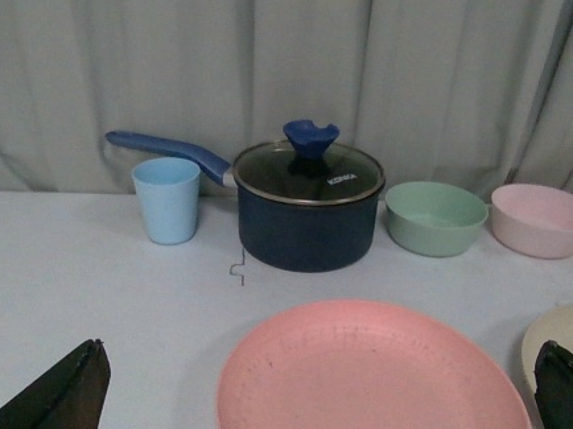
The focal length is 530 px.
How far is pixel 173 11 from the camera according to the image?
569 millimetres

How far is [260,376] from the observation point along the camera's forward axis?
0.435 meters

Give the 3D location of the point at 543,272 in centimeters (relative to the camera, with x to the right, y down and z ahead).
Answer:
(29.1, 6.6, 60.7)

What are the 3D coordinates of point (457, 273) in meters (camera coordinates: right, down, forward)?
(0.192, 0.067, 0.599)

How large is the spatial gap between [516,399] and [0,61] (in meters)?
0.625

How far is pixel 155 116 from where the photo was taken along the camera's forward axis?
0.632 meters

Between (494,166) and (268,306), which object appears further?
(494,166)

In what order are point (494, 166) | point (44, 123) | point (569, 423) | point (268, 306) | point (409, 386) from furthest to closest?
1. point (494, 166)
2. point (44, 123)
3. point (268, 306)
4. point (409, 386)
5. point (569, 423)

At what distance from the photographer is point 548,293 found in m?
0.570

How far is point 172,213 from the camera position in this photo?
1.926 feet

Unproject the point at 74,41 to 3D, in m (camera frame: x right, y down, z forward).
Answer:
(-0.235, -0.191, 0.577)

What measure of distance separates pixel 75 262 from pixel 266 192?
23.3 centimetres

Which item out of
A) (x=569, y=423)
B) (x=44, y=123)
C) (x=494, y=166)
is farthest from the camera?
(x=494, y=166)

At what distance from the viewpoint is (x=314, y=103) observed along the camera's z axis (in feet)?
2.080

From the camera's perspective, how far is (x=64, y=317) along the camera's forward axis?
50.1cm

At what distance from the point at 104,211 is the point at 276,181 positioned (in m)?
0.267

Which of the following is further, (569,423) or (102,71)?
(102,71)

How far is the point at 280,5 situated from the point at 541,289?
415mm

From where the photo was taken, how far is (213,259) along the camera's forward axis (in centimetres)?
60.0

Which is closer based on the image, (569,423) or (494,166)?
(569,423)

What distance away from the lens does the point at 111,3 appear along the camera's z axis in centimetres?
57.0

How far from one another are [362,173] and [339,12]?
0.175 m

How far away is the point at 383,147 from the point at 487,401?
1.146 ft
